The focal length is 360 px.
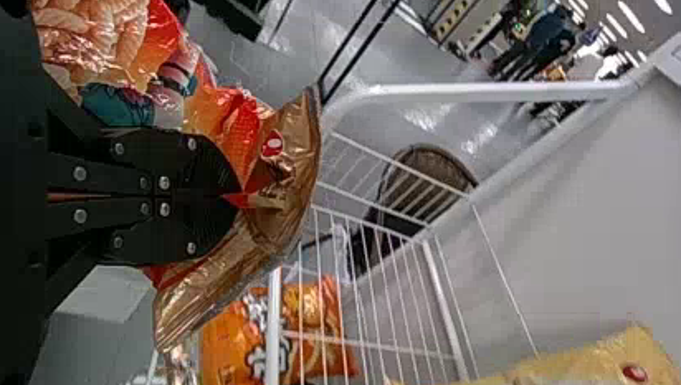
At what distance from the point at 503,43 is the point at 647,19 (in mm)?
1542

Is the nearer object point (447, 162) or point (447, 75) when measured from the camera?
point (447, 162)

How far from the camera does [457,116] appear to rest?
154.90 inches

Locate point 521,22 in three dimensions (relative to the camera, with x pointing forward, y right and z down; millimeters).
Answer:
(4486, 2299, -2167)

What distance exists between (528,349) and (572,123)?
25.9 cm

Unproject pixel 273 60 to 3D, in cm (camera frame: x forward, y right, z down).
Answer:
(239.5, -44.5, -88.1)

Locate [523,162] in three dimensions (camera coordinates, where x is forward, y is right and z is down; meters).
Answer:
(0.445, 0.230, -0.037)

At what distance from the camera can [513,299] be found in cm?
41.4

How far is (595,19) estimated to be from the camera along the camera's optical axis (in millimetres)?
4522

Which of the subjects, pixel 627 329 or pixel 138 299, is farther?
pixel 138 299

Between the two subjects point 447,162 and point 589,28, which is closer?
point 447,162

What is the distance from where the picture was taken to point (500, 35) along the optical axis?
471.8cm

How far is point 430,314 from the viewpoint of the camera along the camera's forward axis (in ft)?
1.658

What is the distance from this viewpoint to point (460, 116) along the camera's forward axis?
400.0cm

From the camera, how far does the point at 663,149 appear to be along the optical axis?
0.338 meters

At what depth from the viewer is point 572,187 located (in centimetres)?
40.0

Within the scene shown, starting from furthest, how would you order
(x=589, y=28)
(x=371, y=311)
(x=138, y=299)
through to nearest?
(x=589, y=28) → (x=138, y=299) → (x=371, y=311)

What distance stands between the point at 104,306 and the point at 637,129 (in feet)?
4.360

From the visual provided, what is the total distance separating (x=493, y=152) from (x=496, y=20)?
185.4cm

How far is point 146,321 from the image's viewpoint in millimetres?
1135

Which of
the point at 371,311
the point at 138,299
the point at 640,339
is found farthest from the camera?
the point at 138,299

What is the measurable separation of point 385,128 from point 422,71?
1445mm

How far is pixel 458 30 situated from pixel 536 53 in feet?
3.373
